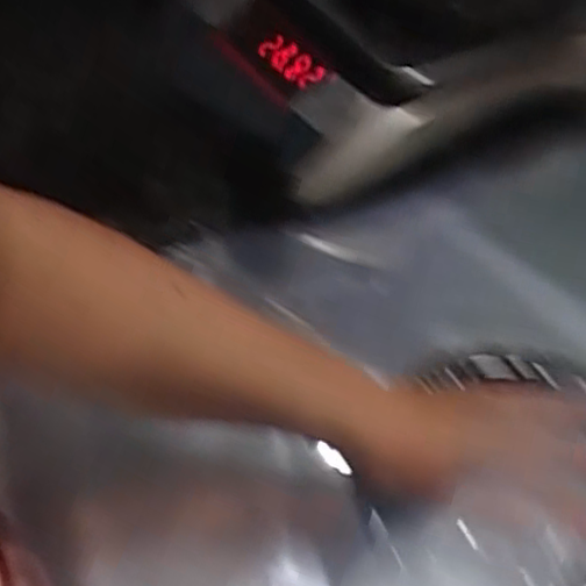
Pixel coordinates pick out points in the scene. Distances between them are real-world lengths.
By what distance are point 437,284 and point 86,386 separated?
34.0cm

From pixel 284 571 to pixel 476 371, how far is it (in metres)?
0.157

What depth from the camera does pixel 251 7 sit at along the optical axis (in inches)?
29.03

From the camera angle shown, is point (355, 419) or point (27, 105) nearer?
point (355, 419)

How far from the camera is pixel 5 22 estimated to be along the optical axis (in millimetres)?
676

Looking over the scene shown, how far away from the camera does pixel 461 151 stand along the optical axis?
0.715 metres

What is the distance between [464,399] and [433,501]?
6.8 cm

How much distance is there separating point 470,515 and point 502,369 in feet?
0.341

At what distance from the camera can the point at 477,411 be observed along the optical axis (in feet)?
1.436

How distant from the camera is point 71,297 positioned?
37.1 cm

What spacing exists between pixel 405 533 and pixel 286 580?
0.077m

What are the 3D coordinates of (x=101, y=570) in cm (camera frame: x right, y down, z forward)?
(-10.4, 15.0, 43.4)

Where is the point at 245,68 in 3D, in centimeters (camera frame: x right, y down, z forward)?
(-4.0, -19.3, 70.1)

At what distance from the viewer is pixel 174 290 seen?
37.6 centimetres

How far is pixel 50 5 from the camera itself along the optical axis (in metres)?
0.701

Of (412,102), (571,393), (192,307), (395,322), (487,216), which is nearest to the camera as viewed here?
(192,307)

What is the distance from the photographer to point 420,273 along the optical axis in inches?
25.69

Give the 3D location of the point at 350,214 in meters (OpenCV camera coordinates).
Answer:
(0.044, -0.060, 0.621)

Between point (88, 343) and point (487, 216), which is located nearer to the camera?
point (88, 343)

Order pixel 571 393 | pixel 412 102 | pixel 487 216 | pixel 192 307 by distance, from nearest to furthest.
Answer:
pixel 192 307 → pixel 571 393 → pixel 412 102 → pixel 487 216

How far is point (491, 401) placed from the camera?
1.470ft

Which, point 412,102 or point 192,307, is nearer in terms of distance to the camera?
point 192,307

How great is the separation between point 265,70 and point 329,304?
205 mm
